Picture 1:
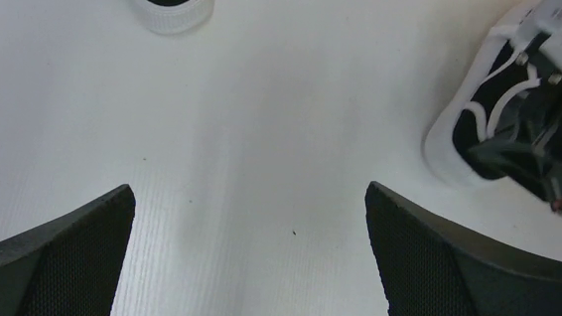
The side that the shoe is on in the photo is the right.
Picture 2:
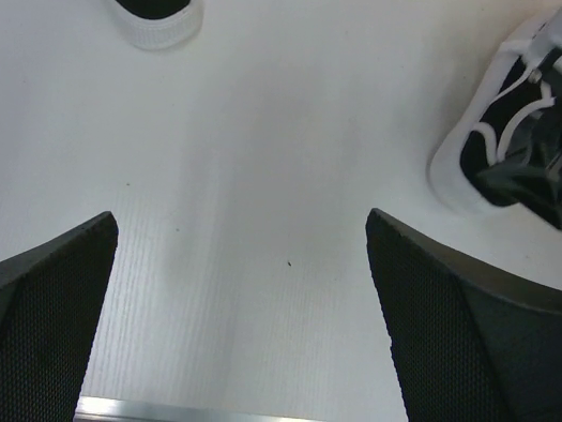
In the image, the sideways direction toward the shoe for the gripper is right.
